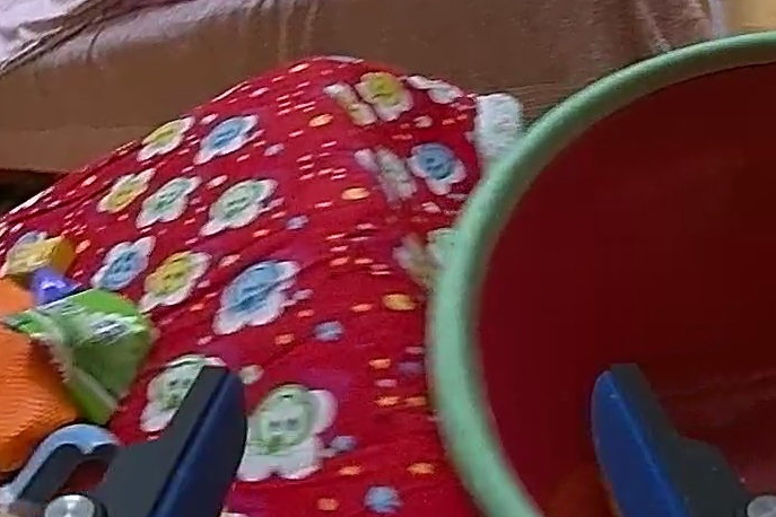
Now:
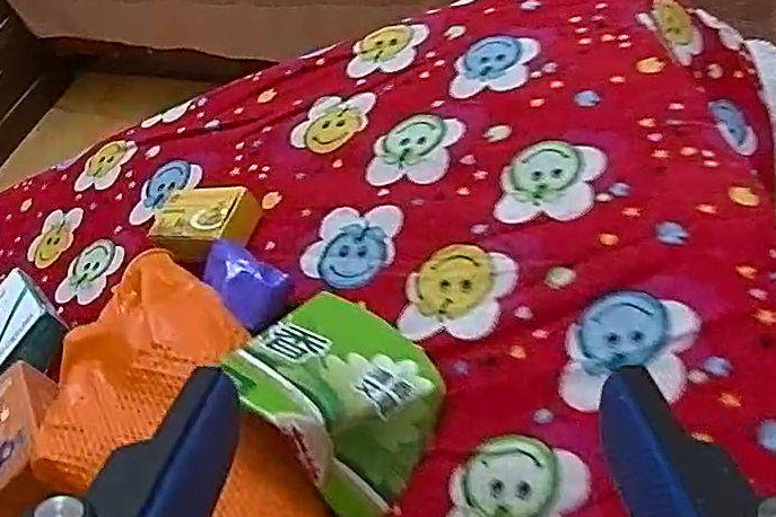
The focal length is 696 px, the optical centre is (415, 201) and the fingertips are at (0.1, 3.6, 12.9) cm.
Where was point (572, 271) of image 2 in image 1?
[236, 255]
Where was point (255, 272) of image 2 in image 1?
[62, 285]
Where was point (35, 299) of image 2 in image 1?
out of view
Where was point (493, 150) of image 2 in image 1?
[212, 192]
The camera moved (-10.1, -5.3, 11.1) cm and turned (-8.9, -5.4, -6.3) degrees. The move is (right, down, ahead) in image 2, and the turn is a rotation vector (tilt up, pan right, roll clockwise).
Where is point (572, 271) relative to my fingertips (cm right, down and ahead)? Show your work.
Match in image 1: (236, 255)
Lens distortion: small
With the camera's turn undone = (236, 255) rotated by (8.9, 5.4, 6.3) degrees = (305, 131)
Parallax in x = 305 − 572 = -267 px
Pixels from centre = 305 − 415 = -110 px
Depth = (focal length × move right − pixels from centre × move ahead) ÷ parallax = (696 × (-10.1) − (-110) × 11.1) ÷ (-267) = (-7029.6 − (-1221)) ÷ (-267) = -5808.6 ÷ (-267) = 21.8 cm
Right of the camera = (x − centre x) × depth ÷ focal length = (572 − 415) × 21.8 ÷ 696 = 4.9 cm
Down from the camera = (y − centre y) × depth ÷ focal length = (271 − 201) × 21.8 ÷ 696 = 2.2 cm
From the fingertips = (right, down, depth) − fingertips = (4.9, 2.2, 21.8) − (0.1, 3.6, 12.9) = (4.8, -1.4, 8.9) cm
Between the fingers? no
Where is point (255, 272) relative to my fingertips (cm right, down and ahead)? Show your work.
Match in image 1: (62, 285)
Lens distortion: large, but it mostly cancels out here
With the camera's turn undone = (62, 285) rotated by (8.9, 5.4, 6.3) degrees = (141, 141)
Parallax in y = 141 − 272 = -131 px
Pixels from centre = 141 − 201 = -60 px
Depth = (focal length × move down − pixels from centre × move ahead) ÷ parallax = (696 × (-5.3) − (-60) × 11.1) ÷ (-131) = (-3688.8 − (-666)) ÷ (-131) = -3022.8 ÷ (-131) = 23.1 cm
Right of the camera = (x − centre x) × depth ÷ focal length = (255 − 415) × 23.1 ÷ 696 = -5.3 cm
Down from the camera = (y − centre y) × depth ÷ focal length = (272 − 201) × 23.1 ÷ 696 = 2.4 cm
From the fingertips = (right, down, depth) − fingertips = (-5.3, 2.4, 23.1) − (0.1, 3.6, 12.9) = (-5.4, -1.2, 10.2) cm
Between the fingers? no
